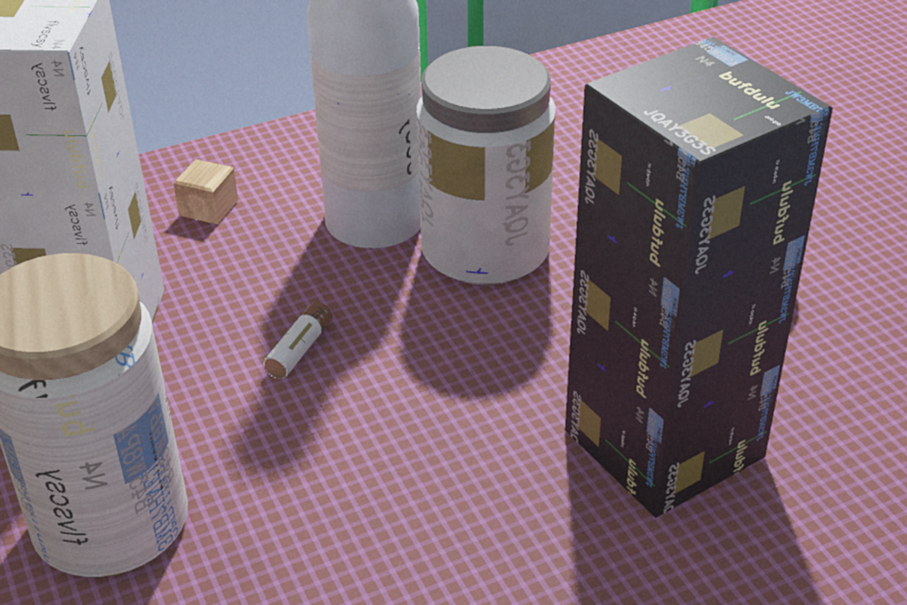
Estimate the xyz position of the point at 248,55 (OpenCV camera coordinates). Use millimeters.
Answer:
(-355, -427, 2347)

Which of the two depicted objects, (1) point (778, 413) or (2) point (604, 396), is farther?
(1) point (778, 413)

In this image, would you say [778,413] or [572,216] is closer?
[778,413]

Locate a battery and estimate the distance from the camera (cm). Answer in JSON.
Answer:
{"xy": [298, 340], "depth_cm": 71.4}

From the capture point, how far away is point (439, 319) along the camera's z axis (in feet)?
2.450

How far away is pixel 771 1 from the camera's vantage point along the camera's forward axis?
1.027 metres

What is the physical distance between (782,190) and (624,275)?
75mm

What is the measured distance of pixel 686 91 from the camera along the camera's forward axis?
54.6 centimetres

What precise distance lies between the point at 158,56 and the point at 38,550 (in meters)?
1.845

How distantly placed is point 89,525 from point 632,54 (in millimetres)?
550

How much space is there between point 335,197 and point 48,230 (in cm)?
18.0

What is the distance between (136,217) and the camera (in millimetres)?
709

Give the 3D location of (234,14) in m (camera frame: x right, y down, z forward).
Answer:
(-0.396, -0.521, 2.461)

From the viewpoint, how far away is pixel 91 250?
0.668 m

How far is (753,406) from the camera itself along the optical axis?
0.629m

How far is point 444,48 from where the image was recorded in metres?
2.356

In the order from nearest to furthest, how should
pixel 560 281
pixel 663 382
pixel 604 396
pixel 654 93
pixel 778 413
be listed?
1. pixel 654 93
2. pixel 663 382
3. pixel 604 396
4. pixel 778 413
5. pixel 560 281

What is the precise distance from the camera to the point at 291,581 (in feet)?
1.997

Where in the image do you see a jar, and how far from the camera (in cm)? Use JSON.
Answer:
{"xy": [86, 416], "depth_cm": 54.5}
